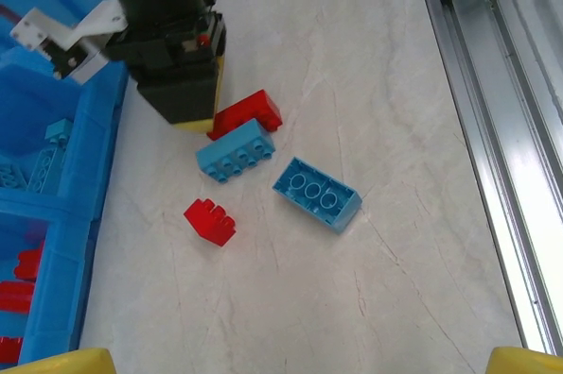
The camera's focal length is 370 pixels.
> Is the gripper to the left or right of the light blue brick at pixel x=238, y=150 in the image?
right
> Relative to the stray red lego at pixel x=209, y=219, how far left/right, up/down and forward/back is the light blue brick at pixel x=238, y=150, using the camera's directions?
right by 2.2 cm, up by 6.0 cm, forward by 1.5 cm
